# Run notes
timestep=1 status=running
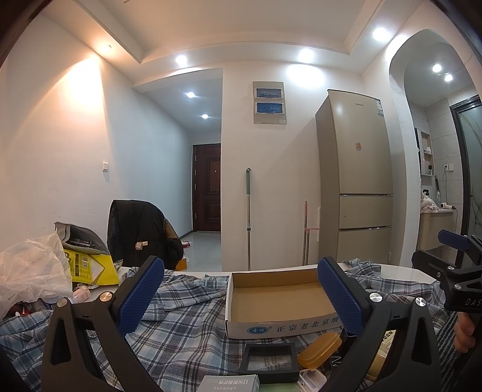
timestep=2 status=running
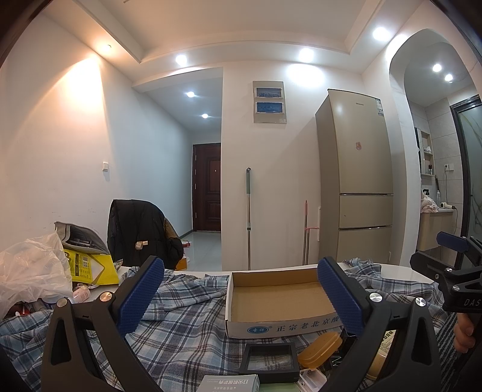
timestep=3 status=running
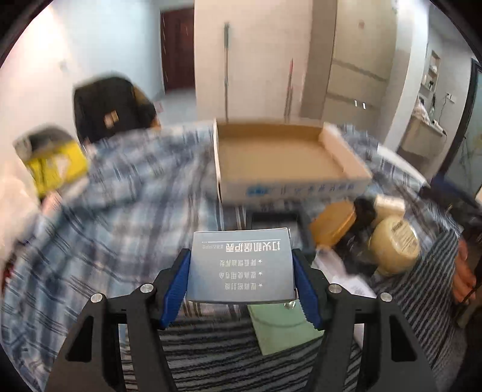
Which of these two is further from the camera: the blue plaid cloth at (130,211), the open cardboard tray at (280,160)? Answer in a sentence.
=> The open cardboard tray is the more distant one.
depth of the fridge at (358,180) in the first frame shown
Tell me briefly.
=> 114.3cm or so.
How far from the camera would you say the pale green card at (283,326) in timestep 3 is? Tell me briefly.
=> Depth: 12.5cm.
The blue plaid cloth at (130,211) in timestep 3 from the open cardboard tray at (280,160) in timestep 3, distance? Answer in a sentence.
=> That's roughly 26.1cm.
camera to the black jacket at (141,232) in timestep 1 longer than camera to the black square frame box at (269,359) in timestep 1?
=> yes
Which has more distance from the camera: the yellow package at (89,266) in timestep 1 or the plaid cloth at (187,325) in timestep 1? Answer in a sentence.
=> The yellow package is deeper.
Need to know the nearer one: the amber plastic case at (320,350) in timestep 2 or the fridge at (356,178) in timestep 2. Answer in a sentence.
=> That's the amber plastic case.
